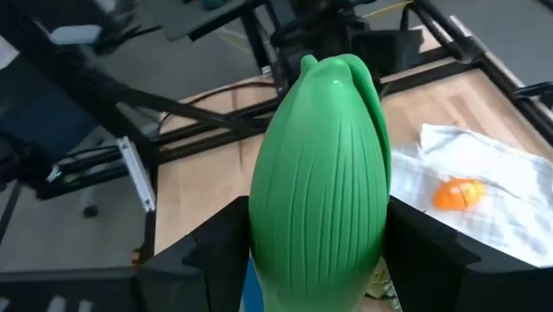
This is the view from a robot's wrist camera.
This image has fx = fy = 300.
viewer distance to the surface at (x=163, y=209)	602 mm
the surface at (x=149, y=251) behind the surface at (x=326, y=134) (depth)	479 mm
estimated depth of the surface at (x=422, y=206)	444 mm
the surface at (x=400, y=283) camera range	84 mm
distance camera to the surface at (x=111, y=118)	549 mm
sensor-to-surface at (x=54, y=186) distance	680 mm
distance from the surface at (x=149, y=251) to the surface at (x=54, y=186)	306 mm
